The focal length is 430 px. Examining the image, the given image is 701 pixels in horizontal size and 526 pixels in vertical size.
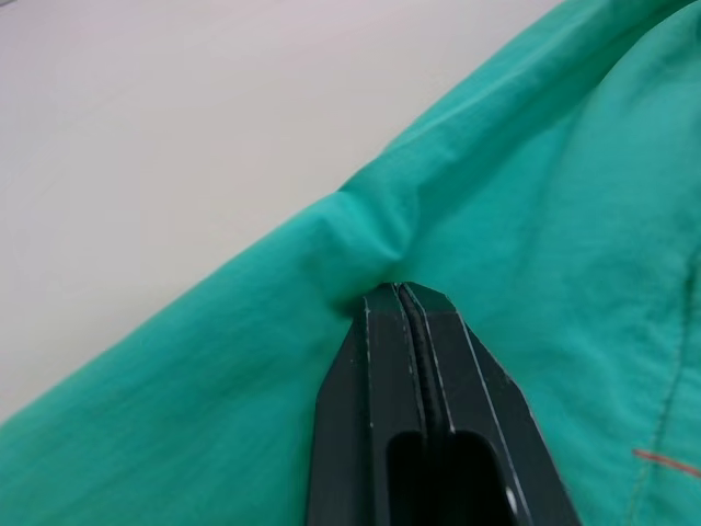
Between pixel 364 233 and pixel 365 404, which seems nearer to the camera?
pixel 365 404

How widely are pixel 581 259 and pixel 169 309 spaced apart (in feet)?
0.28

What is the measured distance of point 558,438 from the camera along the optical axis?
0.243ft

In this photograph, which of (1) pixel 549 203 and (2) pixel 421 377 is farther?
(1) pixel 549 203

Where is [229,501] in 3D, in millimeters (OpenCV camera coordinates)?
(-20, 40, 71)

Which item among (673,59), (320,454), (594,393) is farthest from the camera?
(673,59)

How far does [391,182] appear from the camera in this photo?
0.09 m

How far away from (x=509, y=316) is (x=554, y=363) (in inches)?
0.49

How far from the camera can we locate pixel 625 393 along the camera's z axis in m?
0.08

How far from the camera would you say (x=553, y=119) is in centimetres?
11.7

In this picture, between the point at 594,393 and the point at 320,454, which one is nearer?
the point at 320,454

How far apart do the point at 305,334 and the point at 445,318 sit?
0.090 feet

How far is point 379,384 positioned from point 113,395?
0.146ft

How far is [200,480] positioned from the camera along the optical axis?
0.236ft

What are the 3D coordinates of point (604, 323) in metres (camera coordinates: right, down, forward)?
(0.051, 0.012, 0.085)

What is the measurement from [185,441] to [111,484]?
0.041ft

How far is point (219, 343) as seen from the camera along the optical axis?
7.6cm

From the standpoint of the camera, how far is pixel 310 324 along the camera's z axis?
0.08 meters

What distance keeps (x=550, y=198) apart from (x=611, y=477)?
0.198ft

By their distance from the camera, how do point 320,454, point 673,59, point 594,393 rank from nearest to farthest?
point 320,454
point 594,393
point 673,59

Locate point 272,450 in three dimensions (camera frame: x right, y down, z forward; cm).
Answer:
(-1.4, 3.3, 7.6)

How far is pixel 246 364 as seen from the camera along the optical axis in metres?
0.08

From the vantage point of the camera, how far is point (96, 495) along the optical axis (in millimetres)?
68
